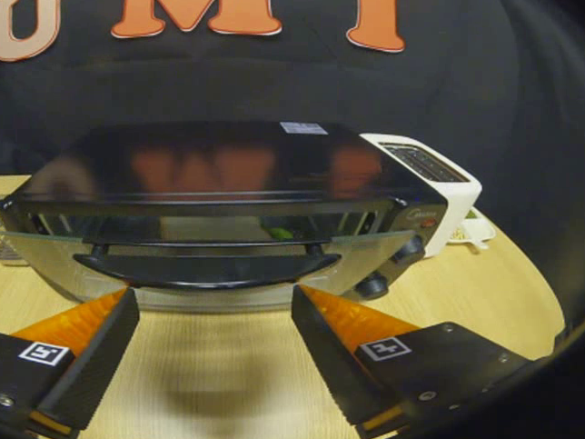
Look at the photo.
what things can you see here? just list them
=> black toaster oven, white appliance, wooden table, gripper fingers, orange letters, dark backdrop
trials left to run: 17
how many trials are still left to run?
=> 17 trials
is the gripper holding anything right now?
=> no, it looks open and empty
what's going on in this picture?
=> a two-fingered gripper is facing a countertop oven on a light wooden table, with a dark backdrop and big orange letters behind it.
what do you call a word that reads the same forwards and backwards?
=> it's called a palindrome, like "level".
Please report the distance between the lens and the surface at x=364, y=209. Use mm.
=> Depth: 225 mm.
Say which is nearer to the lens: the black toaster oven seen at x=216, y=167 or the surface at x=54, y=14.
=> That would be the black toaster oven seen at x=216, y=167.
